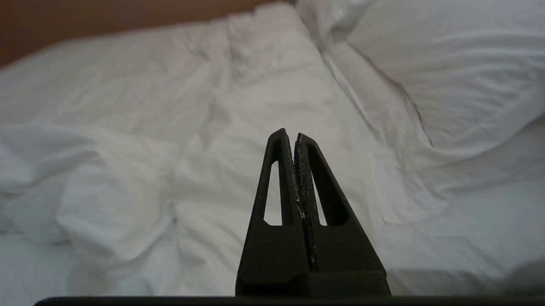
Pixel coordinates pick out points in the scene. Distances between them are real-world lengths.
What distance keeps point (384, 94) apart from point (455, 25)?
20.4cm

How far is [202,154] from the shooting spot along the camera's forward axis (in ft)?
1.702

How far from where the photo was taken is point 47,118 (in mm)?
855

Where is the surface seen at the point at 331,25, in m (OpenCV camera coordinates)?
(0.213, -0.484, 1.016)

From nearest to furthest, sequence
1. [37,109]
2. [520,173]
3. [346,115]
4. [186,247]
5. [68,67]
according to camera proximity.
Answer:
1. [186,247]
2. [520,173]
3. [346,115]
4. [37,109]
5. [68,67]

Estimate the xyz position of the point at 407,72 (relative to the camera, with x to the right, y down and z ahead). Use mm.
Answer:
(303, -188, 618)

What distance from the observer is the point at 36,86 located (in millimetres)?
1092

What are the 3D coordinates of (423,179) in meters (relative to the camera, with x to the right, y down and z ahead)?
(0.291, 0.047, 0.532)

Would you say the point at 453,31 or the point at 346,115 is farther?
the point at 346,115

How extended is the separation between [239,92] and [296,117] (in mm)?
184

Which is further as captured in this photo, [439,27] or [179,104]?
[179,104]

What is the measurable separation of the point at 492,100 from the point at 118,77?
1210mm

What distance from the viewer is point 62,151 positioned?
0.468 meters

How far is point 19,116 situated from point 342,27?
3.748ft

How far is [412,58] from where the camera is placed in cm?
60.6

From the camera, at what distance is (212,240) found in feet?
1.388

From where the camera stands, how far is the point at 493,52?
47.6 cm

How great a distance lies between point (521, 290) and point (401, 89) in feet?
1.505

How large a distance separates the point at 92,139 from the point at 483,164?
0.713 meters

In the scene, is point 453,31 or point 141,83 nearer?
point 453,31

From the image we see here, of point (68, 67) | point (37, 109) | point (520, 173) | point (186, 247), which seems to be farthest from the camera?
point (68, 67)

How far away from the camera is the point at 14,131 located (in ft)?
1.582

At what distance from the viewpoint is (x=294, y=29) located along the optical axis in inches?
46.43
